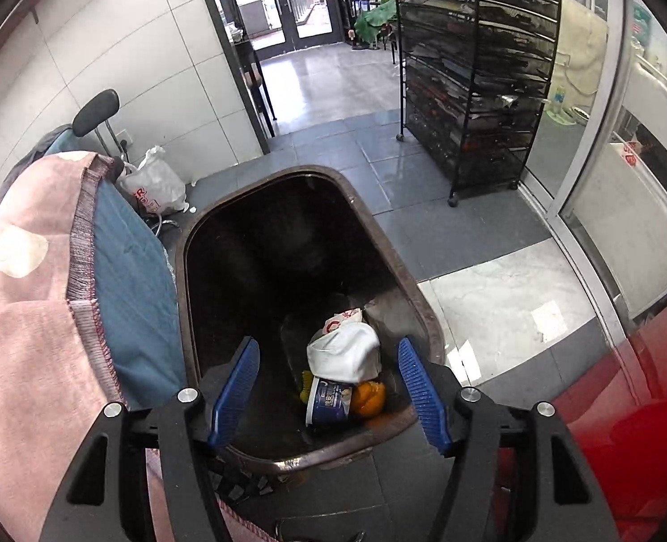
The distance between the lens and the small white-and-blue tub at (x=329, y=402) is 14.4 in.
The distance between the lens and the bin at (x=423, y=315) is 7.7 in.
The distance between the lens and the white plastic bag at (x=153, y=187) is 39.3 in.
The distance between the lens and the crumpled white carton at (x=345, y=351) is 15.6 in.
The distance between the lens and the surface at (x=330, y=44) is 118.8 in.
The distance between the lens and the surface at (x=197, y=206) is 45.1 in.
